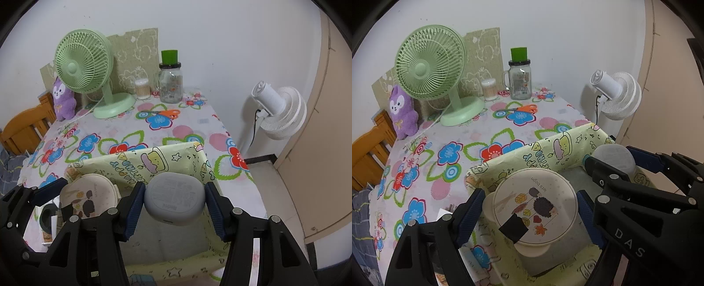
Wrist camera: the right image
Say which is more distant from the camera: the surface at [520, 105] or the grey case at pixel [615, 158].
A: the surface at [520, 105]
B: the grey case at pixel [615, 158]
A
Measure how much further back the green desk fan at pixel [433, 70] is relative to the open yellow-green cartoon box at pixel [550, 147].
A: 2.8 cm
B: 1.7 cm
A
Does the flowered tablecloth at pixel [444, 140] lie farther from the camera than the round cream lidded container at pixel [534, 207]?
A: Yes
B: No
A
